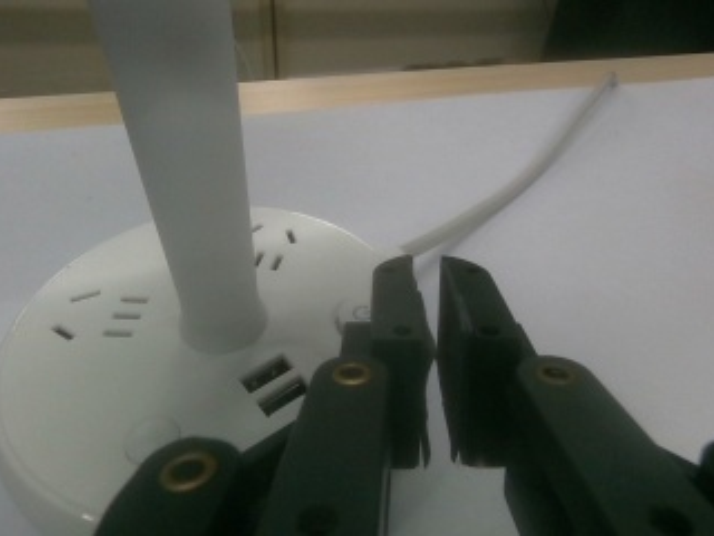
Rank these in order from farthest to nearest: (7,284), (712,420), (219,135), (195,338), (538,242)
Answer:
(538,242) > (7,284) > (712,420) > (195,338) > (219,135)

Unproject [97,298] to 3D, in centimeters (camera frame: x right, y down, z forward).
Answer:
(-7.6, 0.9, 14.5)

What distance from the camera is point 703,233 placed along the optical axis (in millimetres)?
236

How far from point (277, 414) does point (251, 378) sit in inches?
0.51

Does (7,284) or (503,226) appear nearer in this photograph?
(7,284)

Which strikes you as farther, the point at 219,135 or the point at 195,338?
the point at 195,338

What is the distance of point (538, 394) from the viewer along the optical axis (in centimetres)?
6.5

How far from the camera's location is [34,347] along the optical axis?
0.130 metres

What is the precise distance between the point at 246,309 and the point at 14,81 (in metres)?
1.326

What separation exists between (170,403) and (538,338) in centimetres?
13.0

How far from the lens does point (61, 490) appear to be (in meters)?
0.104

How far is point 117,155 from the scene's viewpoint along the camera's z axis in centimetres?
25.8

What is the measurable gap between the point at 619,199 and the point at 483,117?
104mm

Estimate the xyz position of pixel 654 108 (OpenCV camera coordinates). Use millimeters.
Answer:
(222, -119, 347)

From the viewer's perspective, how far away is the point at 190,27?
0.271ft

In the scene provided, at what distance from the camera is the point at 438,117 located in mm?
310

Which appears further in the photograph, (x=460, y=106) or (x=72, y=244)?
(x=460, y=106)

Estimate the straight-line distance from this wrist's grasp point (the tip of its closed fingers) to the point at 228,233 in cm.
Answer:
4.7

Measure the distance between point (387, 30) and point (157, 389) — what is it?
1443 mm

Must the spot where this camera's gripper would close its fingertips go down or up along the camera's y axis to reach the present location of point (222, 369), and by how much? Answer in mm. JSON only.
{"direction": "down", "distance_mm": 20}

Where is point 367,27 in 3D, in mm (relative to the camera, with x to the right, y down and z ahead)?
(30, -675, 1352)

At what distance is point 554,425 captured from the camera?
0.195 ft

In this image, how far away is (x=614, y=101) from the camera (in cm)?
35.2

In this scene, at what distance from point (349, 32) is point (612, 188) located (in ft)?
4.124

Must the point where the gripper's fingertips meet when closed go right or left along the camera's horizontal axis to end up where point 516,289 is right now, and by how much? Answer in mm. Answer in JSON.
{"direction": "right", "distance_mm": 51}

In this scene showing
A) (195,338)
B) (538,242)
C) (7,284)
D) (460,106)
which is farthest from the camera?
(460,106)

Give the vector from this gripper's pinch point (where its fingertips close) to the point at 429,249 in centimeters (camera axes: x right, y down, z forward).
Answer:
(1.6, -1.5, 9.4)
